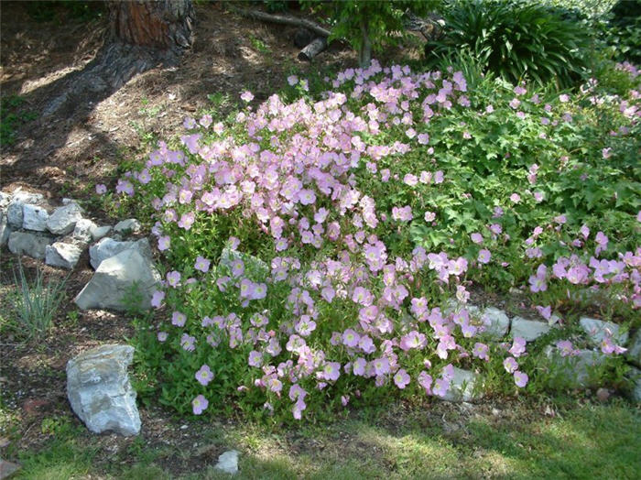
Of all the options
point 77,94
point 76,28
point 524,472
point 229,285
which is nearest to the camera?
point 524,472

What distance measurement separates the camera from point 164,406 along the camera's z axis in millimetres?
3465

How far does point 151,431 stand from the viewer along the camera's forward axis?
329cm

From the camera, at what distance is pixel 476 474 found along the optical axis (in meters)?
3.07

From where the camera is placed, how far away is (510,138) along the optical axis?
4840 mm

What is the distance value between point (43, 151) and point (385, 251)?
339 centimetres

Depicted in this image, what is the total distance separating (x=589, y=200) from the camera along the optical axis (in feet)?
14.4

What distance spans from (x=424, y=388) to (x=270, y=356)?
840 millimetres

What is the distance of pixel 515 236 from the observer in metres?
4.33

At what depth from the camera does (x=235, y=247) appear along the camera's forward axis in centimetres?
406

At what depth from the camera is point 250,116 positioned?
5.40 metres

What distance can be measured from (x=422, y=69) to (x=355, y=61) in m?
0.84

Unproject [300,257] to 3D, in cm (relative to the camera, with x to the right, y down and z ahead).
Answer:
(-13, 11, 420)

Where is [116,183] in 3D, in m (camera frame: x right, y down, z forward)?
(-1.66, -0.46, 5.36)

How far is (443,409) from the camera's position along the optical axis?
3.51 m

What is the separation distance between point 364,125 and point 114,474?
3.03 metres

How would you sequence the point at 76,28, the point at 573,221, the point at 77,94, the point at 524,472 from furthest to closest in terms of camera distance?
1. the point at 76,28
2. the point at 77,94
3. the point at 573,221
4. the point at 524,472

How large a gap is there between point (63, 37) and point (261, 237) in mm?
4804

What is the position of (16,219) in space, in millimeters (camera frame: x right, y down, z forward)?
(-2314, -157, 5008)

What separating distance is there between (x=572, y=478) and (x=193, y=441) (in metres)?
1.80

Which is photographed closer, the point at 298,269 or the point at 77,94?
the point at 298,269

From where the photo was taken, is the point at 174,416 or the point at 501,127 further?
the point at 501,127
